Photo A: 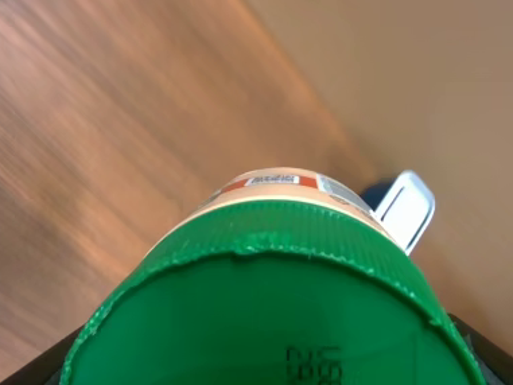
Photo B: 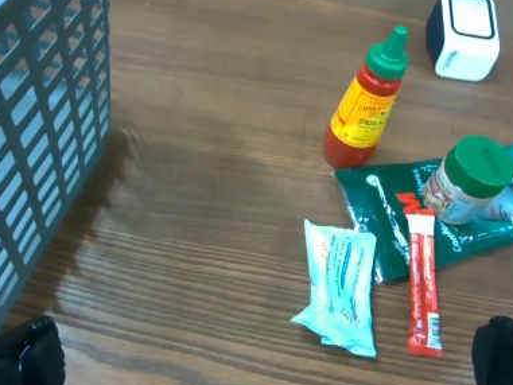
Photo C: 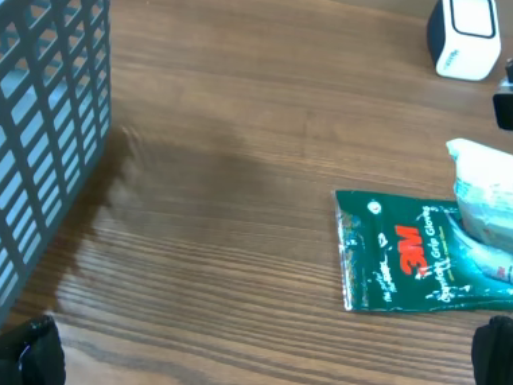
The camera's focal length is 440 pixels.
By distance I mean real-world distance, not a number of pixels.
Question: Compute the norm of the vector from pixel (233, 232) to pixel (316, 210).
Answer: They're about 9.7cm apart.

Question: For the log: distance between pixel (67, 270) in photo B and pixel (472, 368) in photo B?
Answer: Around 39.1cm, point to point.

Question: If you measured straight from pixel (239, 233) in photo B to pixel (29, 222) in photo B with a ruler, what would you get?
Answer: Somewhere around 19.5cm.

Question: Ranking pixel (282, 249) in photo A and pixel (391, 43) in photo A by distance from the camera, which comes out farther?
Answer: I'd go with pixel (391, 43) in photo A.

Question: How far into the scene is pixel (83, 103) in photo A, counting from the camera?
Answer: 44.0cm from the camera.

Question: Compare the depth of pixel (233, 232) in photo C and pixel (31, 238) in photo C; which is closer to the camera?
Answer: Pixel (31, 238) in photo C is closest.

